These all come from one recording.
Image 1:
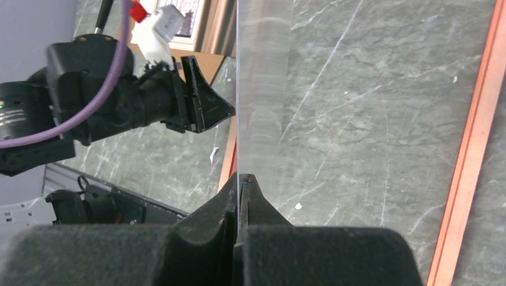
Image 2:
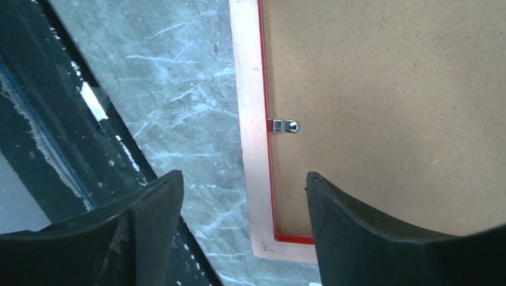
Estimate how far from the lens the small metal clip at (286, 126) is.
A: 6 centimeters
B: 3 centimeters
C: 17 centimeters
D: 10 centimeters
C: 17 centimeters
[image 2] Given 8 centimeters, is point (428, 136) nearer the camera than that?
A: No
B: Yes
A: No
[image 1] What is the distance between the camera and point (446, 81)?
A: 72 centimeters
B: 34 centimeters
B: 34 centimeters
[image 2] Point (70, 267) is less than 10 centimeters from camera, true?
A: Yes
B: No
A: Yes
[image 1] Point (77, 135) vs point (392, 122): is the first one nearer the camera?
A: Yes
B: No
A: Yes
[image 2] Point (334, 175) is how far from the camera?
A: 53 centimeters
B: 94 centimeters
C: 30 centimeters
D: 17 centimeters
D: 17 centimeters
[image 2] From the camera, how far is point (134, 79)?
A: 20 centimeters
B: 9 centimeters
A: 20 centimeters
